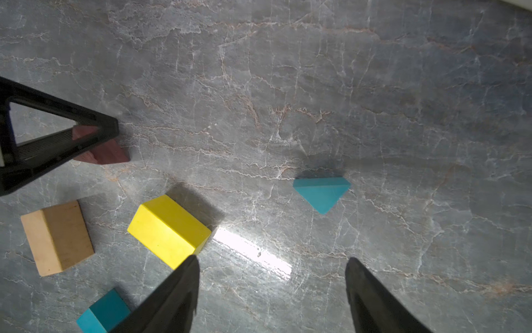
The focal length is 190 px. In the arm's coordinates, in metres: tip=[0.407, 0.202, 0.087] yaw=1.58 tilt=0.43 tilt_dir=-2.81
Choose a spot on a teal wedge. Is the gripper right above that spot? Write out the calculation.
Teal wedge: at (322, 191)
Going straight down, the gripper lands at: (281, 216)
Gap right in the image ≈ 0.030 m
Gap up in the image ≈ 0.030 m
Image right, in the arm's axes = (cos(yaw), sin(yaw)) = (cos(1.58), sin(1.58)) = (-0.009, 1.000)
Image up, in the arm's axes = (-sin(yaw), cos(yaw)) = (-1.000, -0.009)
Move = gap right × image right + gap up × image up = 0.030 × (-0.009, 1.000) + 0.030 × (-1.000, -0.009) = (-0.030, 0.030) m
Goal = tip + move = (0.407, 0.202) + (-0.030, 0.030) = (0.377, 0.232) m
Distance to move = √((-0.030)² + 0.030²) = 0.042 m
Lined up (within 0.02 m)? 0.042 ≥ 0.02, so no
